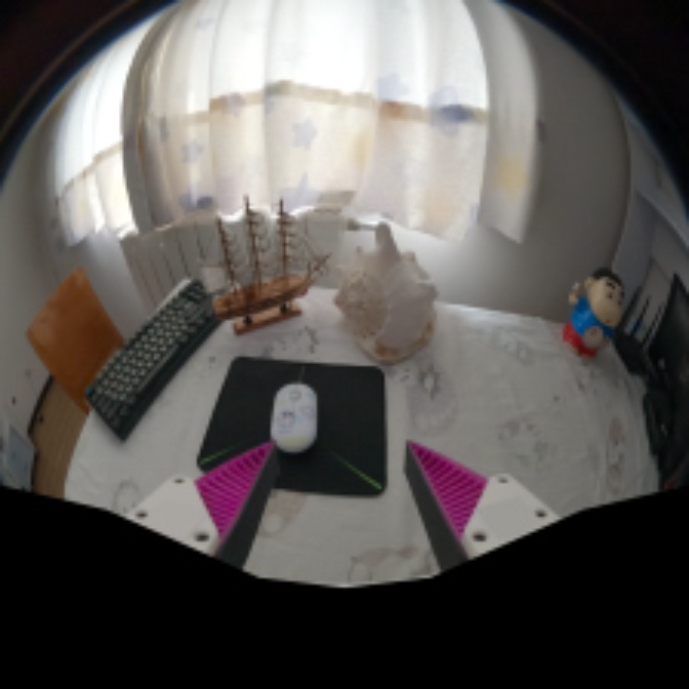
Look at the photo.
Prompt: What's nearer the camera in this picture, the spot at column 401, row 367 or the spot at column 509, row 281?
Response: The spot at column 401, row 367

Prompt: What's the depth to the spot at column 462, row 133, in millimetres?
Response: Roughly 372mm

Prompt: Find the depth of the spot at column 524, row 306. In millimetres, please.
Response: Roughly 780mm

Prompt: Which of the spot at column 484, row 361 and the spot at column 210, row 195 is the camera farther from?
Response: The spot at column 210, row 195

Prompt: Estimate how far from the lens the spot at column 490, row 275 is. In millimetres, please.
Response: Roughly 735mm

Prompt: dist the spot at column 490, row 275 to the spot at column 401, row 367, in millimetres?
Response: Roughly 536mm

